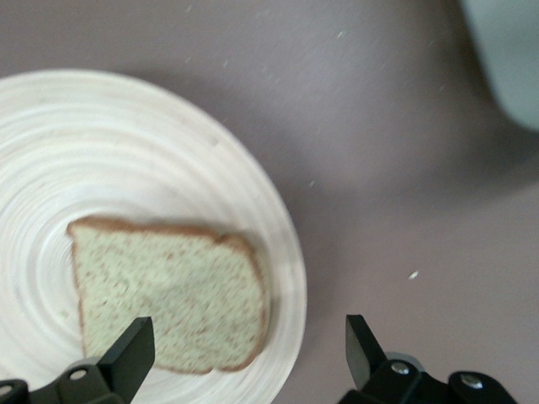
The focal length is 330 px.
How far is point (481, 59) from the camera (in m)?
0.224
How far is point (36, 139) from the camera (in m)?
0.213
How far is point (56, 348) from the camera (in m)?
0.263
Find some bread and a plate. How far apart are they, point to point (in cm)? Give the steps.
Bread: pixel (191, 278), depth ~ 22.6 cm
Plate: pixel (96, 142), depth ~ 21.5 cm
Gap across the image ~ 11.0 cm
Depth gap = 22.6 - 21.5 = 1.1 cm
Total distance = sqrt(gap across the image**2 + depth gap**2) = sqrt(11.0**2 + 1.1**2) = 11.1 cm
